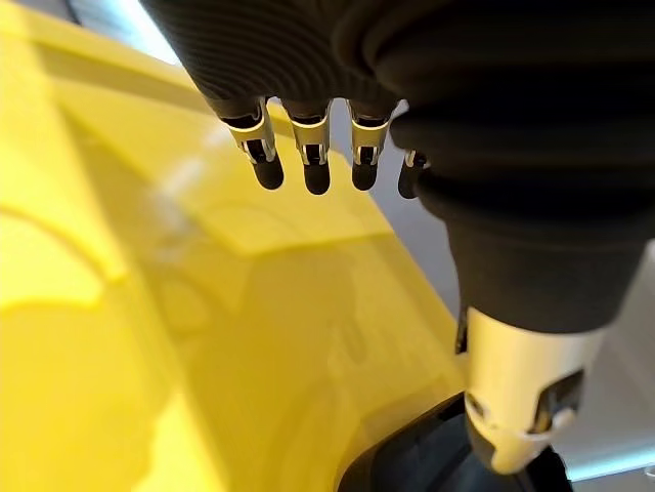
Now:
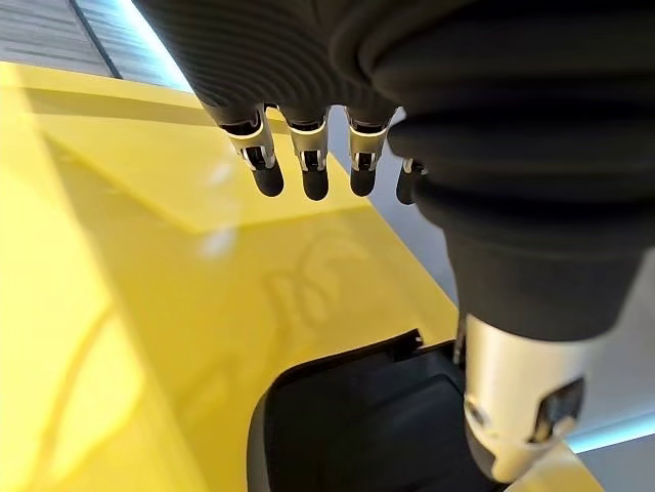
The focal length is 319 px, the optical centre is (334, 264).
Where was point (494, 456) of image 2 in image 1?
on the gripper
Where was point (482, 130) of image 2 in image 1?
on the gripper
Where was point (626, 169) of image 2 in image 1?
on the gripper
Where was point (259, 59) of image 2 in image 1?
on the gripper
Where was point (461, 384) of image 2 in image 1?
hidden
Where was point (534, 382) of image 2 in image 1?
on the gripper
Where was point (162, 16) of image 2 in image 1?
on the gripper
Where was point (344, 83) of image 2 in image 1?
on the gripper
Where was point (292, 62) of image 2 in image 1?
on the gripper
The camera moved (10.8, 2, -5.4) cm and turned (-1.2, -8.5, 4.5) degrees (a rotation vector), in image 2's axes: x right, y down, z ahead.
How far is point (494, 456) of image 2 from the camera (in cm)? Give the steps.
Same point in image 1: it moves with the camera, so can't triangulate
Depth ≈ 7.9 cm
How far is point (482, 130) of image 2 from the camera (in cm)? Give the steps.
Same point in image 1: it moves with the camera, so can't triangulate
Depth ≈ 4.8 cm
